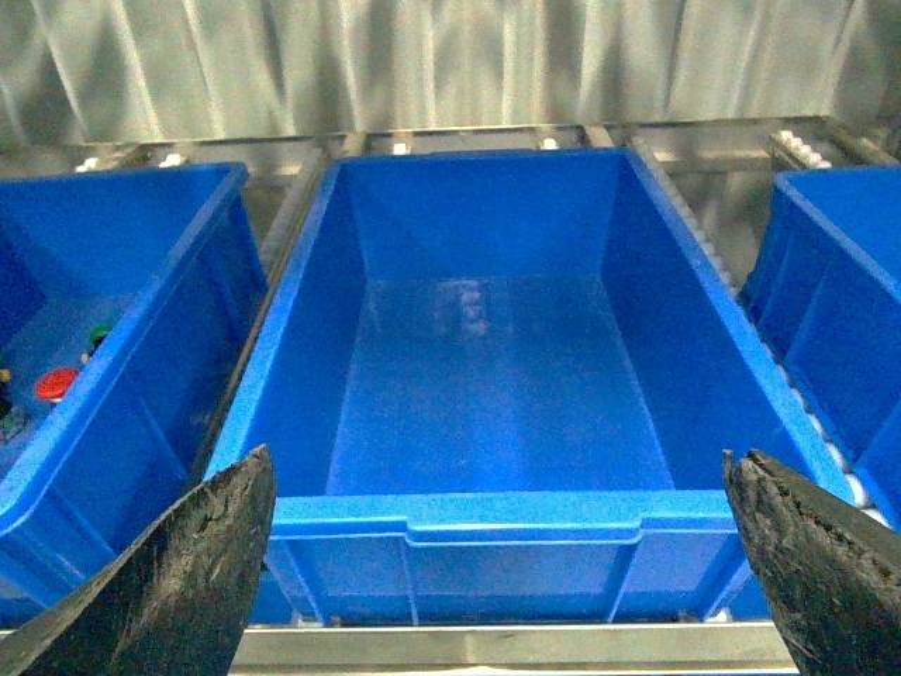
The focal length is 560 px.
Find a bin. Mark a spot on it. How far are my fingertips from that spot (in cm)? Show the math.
Where the fingertips would meet: pixel (495, 470), depth: about 10.0 cm
Bin: pixel (504, 373), depth: about 63.1 cm
Forward = object depth - fingertip depth = 63.1 - 10.0 = 53.1 cm
Right of the fingertips: about 5.2 cm
Down from the fingertips: about 1.0 cm
Straight-line distance = sqrt(forward^2 + right^2 + down^2) = sqrt(53.1^2 + 5.2^2 + 1.0^2) = 53.4 cm
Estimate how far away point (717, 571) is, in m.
0.358
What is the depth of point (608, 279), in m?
0.724
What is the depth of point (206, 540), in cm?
7.9
